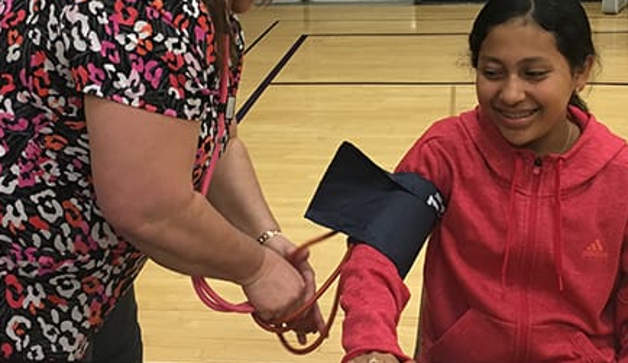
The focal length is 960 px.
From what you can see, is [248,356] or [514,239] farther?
[248,356]

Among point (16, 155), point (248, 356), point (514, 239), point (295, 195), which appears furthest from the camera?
point (295, 195)

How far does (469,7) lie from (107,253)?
722 centimetres

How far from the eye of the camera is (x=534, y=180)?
148cm

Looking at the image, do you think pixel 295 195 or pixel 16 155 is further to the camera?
pixel 295 195

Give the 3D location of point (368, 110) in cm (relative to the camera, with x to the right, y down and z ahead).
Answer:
(28, -37, 502)

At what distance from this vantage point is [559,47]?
4.83ft

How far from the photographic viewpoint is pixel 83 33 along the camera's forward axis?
3.53 ft

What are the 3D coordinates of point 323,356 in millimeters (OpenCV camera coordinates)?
(26, 486, 2700)

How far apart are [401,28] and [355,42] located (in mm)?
657

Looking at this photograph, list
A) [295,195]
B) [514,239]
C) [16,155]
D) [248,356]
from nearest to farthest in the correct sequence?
1. [16,155]
2. [514,239]
3. [248,356]
4. [295,195]

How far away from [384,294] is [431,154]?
0.27m

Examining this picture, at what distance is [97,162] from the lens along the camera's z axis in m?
1.10

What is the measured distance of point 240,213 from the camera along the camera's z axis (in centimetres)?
160

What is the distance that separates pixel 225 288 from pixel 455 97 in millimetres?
2504

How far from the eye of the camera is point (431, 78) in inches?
226

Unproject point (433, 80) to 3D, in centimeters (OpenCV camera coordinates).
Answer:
(71, -60, 570)

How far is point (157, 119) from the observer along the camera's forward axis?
1.08m

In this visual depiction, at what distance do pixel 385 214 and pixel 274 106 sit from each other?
3740 millimetres

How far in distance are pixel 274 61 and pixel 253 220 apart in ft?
15.9

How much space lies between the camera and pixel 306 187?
3.90m

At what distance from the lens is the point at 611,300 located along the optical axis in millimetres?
1502

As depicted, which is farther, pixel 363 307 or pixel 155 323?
pixel 155 323
